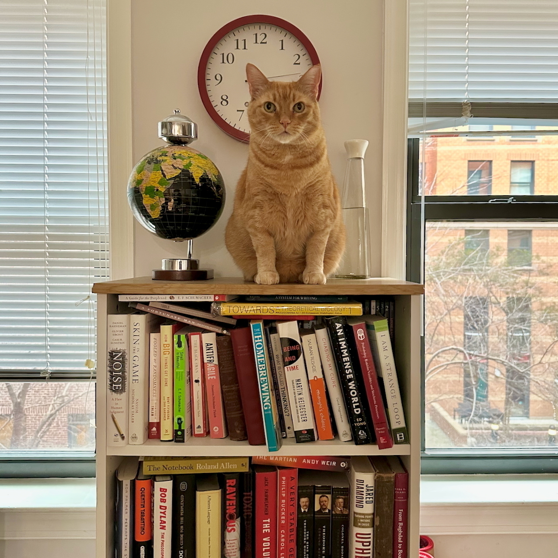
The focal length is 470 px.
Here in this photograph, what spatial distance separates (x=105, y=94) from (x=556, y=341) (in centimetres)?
156

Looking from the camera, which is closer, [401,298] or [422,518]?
[401,298]

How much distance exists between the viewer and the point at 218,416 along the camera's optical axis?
3.35 ft

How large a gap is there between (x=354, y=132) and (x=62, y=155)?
2.76 feet

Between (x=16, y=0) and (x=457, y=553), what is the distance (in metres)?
2.05

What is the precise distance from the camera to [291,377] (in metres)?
1.01

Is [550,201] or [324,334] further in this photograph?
[550,201]

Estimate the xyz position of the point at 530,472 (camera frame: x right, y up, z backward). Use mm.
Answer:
(790, -609, -1481)

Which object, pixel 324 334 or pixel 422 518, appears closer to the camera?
pixel 324 334

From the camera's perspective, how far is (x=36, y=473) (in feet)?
4.76

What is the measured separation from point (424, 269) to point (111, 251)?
94 cm

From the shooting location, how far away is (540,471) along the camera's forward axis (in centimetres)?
148

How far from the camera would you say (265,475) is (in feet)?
3.34

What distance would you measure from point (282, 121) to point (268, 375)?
54 centimetres

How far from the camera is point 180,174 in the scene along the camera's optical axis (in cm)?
107

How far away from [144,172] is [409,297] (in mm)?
659

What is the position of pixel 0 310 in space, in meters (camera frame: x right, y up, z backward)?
(-0.81, -0.09, -1.38)

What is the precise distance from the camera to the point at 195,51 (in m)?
1.32

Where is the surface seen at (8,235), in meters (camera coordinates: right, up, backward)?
(-0.79, 0.13, -1.37)

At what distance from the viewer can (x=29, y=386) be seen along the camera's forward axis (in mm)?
1474

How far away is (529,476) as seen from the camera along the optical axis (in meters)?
1.48
